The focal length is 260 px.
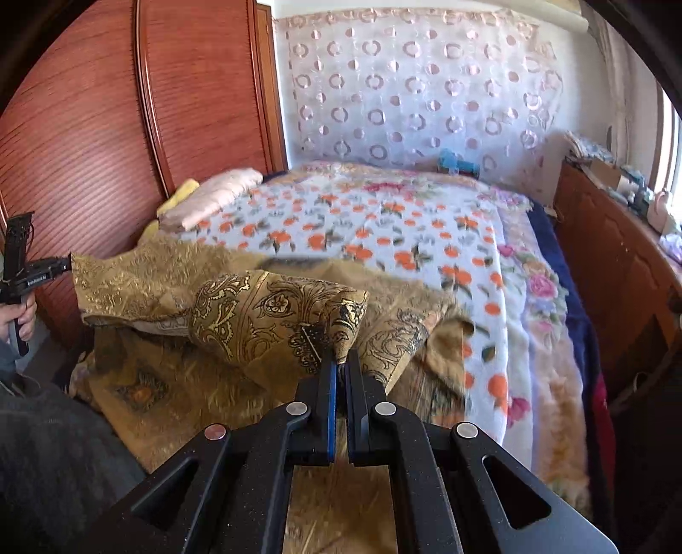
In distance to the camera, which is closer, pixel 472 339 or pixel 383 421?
pixel 383 421

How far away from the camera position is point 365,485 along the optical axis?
17.2cm

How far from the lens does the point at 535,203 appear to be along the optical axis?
1.13 meters

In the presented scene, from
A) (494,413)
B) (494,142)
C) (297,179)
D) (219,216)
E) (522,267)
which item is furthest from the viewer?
(494,142)

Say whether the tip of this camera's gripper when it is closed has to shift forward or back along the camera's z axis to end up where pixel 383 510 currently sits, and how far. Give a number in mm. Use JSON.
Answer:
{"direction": "forward", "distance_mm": 26}

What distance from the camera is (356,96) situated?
1.74 metres

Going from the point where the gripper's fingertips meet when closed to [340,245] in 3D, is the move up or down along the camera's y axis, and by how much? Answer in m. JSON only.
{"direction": "up", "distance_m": 0.107}

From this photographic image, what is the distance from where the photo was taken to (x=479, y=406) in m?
0.20

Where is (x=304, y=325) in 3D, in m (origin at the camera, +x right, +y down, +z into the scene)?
(-0.018, 0.018, 0.139)

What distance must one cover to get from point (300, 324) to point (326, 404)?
2.54 inches

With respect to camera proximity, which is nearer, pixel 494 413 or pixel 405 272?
pixel 494 413

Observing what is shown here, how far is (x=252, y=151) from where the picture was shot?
1217 millimetres

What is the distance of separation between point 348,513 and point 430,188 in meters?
1.31

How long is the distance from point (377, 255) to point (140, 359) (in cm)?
34.9

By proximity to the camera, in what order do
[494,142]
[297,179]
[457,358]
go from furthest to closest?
[494,142]
[297,179]
[457,358]

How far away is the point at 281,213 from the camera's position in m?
0.50

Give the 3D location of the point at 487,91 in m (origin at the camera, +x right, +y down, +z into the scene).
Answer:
(1.107, -1.492, 1.322)

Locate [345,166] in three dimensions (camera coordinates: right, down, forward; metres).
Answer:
(0.036, -0.745, 1.456)

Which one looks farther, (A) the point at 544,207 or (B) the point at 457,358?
(A) the point at 544,207

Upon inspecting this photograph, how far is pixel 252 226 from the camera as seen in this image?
464 mm

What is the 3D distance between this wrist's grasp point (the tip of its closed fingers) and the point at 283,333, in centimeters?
3.7

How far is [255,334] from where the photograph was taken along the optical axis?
148 millimetres

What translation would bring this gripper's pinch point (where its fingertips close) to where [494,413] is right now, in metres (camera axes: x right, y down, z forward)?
(0.142, 0.076, 0.066)

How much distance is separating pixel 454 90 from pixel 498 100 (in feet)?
1.17

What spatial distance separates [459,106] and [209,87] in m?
1.73

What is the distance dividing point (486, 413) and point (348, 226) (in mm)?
354

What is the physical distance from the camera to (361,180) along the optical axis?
1290mm
